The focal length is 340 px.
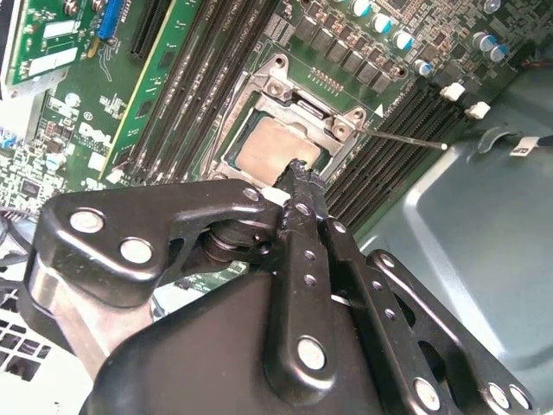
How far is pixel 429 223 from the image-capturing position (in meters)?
0.210

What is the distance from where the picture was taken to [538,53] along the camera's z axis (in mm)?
179

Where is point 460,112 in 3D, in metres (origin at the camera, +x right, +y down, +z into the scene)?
(0.107, -0.054, 0.196)

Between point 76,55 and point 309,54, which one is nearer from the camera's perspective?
point 76,55

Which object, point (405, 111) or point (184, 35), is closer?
point (184, 35)

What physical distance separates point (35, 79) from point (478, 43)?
0.219 m

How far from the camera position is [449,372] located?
0.089 meters

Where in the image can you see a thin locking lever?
[410,140]

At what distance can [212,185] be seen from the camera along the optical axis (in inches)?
4.15

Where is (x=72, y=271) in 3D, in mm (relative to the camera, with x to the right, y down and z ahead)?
(-39, 13, 65)

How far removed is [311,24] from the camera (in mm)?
174

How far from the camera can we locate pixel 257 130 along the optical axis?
204mm

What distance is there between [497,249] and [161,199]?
157 millimetres

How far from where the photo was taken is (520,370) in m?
0.129

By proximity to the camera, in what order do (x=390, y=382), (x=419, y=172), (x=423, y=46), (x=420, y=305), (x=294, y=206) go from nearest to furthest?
(x=390, y=382)
(x=420, y=305)
(x=294, y=206)
(x=423, y=46)
(x=419, y=172)

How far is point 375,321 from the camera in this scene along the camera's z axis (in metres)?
0.079

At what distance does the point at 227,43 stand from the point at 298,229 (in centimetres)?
12.5

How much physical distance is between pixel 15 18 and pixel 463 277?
0.710 ft
